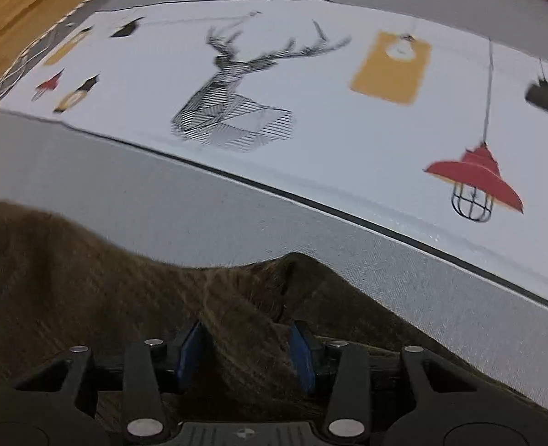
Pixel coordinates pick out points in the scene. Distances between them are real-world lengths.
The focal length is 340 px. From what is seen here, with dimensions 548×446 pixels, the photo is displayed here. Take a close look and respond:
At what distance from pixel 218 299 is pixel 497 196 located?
20.8 cm

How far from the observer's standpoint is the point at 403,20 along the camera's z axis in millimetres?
348

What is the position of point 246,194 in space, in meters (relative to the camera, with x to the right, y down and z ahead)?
(-0.020, -0.021, 0.253)

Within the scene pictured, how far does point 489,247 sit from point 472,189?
0.047m

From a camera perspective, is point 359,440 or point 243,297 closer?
point 359,440

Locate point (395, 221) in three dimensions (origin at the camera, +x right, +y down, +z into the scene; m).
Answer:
(0.081, -0.002, 0.219)

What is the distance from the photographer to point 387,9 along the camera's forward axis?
1.205ft

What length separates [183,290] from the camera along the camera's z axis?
0.166 meters

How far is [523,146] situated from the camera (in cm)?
23.0

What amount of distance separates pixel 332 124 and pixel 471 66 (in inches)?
7.14

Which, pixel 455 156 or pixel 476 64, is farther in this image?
pixel 476 64

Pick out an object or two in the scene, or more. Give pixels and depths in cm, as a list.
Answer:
- pants [76,280]: 20.3 cm

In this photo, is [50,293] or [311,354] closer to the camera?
[311,354]

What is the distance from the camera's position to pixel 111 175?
298mm

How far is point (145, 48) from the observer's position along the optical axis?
0.428 m

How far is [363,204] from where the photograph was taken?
0.230 metres

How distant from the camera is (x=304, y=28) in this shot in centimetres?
36.5

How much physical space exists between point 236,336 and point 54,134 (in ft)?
1.266
